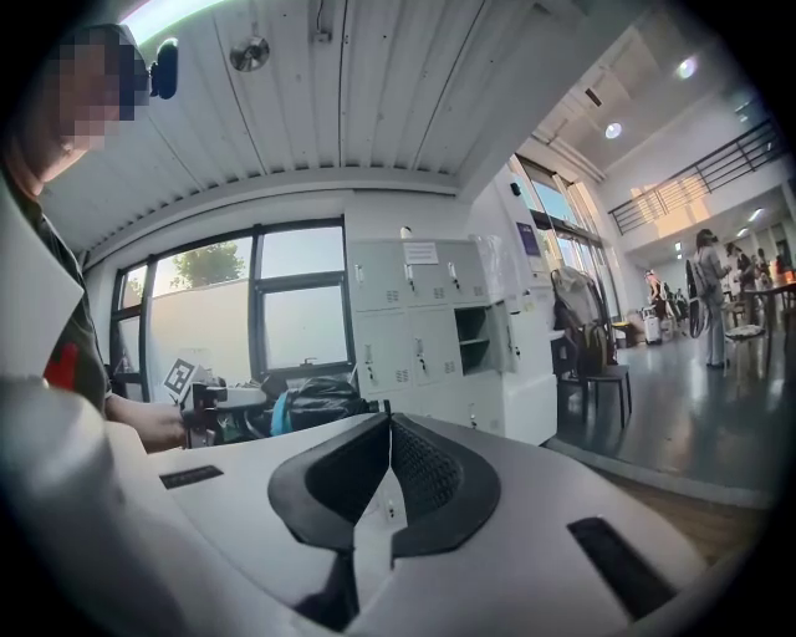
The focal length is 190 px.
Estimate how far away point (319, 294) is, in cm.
167.1
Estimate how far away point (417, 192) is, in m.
1.76
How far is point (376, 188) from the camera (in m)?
1.67
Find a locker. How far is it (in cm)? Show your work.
Location: (379, 335)
Endpoints: (379, 313), (387, 390)
Span in the image = √((387 − 379)² + (390 − 313)²) = 77 px
Physical span ≈ 43.1 cm
Depth = focal length × physical span / span in the image = 190 × 43.1 / 77 = 106.4 cm
